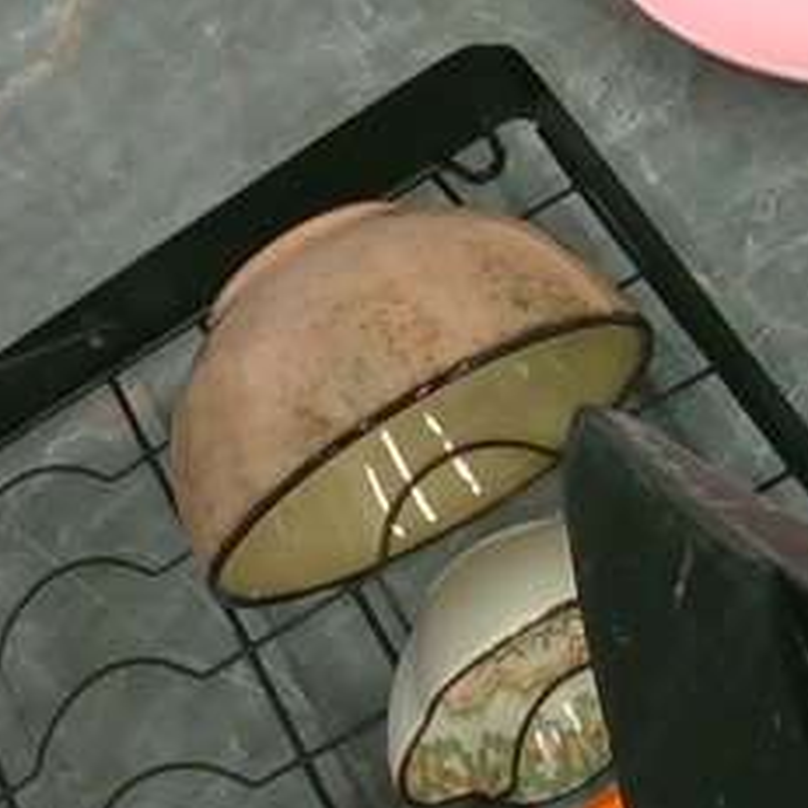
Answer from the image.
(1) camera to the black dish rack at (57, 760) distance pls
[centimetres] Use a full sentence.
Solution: From the viewpoint of this photo, the black dish rack at (57, 760) is 42 cm away.
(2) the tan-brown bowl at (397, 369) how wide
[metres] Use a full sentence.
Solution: The physical width of the tan-brown bowl at (397, 369) comes out to 0.11 m.
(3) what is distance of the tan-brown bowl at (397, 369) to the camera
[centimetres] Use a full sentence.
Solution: The distance from the camera to the tan-brown bowl at (397, 369) is 30 cm.
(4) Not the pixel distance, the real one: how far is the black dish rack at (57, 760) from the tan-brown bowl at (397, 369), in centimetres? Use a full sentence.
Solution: The real-world distance between the black dish rack at (57, 760) and the tan-brown bowl at (397, 369) is approximately 20 cm.
